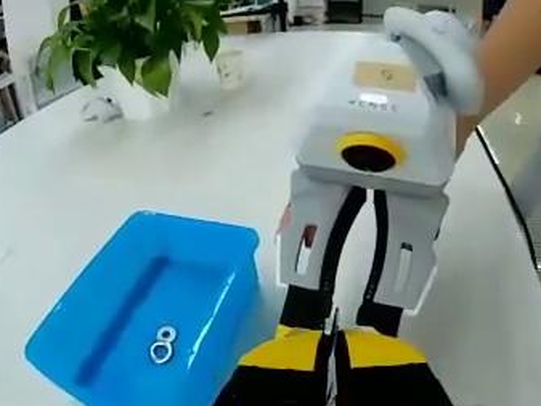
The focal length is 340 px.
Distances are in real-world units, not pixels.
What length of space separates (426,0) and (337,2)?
1.64 meters

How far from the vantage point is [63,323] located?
8.10 inches

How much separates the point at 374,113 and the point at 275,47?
1.23 metres

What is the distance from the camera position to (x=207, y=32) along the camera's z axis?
0.56m

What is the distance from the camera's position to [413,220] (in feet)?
0.54

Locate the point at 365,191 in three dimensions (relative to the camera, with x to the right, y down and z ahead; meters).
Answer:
(0.054, -0.006, 0.189)

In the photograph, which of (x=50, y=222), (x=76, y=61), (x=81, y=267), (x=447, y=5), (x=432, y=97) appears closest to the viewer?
(x=432, y=97)

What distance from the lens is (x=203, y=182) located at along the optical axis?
1.400 feet

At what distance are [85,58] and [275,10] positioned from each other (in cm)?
135.9

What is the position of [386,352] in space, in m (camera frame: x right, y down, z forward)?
(0.033, 0.047, 0.092)

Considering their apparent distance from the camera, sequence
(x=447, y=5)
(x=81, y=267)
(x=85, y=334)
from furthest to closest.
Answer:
(x=447, y=5) → (x=81, y=267) → (x=85, y=334)

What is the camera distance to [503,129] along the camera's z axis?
7.031 feet

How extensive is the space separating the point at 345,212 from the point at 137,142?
1.580ft

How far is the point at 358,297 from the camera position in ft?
0.84

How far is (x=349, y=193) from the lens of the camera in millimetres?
180

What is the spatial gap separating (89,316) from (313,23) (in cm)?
652.7

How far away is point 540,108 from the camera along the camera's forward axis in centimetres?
247.7

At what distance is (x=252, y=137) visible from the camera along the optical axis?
1.721ft

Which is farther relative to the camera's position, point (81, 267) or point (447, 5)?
point (447, 5)

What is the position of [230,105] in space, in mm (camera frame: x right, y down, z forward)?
(-85, -197, 668)

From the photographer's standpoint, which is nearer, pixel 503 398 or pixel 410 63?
pixel 410 63

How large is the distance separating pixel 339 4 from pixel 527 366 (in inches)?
256.77

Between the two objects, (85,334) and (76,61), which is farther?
(76,61)
